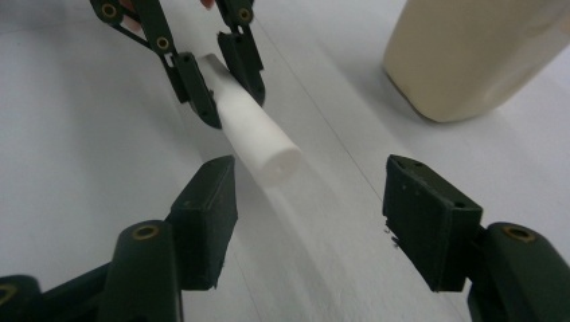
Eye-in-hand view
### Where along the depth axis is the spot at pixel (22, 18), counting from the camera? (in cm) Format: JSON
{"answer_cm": 22.7}

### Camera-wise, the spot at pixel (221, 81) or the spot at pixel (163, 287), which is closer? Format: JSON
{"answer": "spot at pixel (163, 287)"}

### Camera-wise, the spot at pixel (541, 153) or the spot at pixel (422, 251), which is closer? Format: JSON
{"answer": "spot at pixel (422, 251)"}

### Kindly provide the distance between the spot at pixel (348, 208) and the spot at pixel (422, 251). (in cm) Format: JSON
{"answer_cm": 9.4}

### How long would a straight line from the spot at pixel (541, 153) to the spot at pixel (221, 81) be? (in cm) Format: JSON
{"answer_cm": 23.2}

